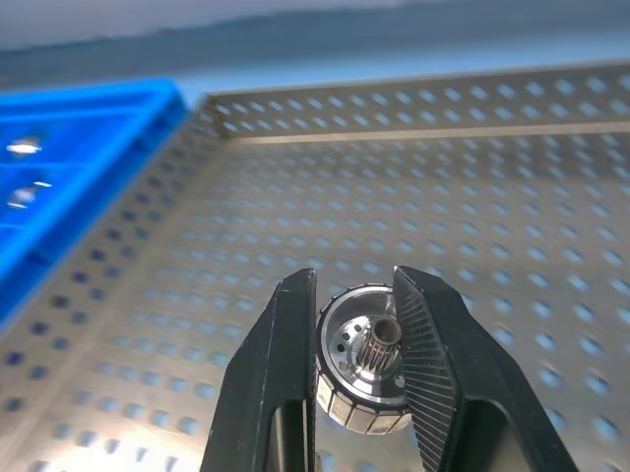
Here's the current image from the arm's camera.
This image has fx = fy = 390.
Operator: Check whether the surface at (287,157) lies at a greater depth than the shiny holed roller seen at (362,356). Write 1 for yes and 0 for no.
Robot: 1
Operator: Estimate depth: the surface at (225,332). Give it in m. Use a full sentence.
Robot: Seen from the camera, the surface at (225,332) lies at a depth of 0.20 metres.
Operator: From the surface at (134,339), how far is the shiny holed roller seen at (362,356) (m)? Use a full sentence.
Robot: The 3D distance between the surface at (134,339) and the shiny holed roller seen at (362,356) comes to 0.16 metres.
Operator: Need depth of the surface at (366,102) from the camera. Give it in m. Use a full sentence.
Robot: Along the camera's viewing axis, the surface at (366,102) is 0.28 metres out.
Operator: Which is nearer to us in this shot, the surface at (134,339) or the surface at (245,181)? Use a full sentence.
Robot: Of the surface at (134,339) and the surface at (245,181), the camera is closer to the surface at (134,339).
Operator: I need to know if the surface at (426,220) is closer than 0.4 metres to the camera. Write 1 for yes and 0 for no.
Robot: 1
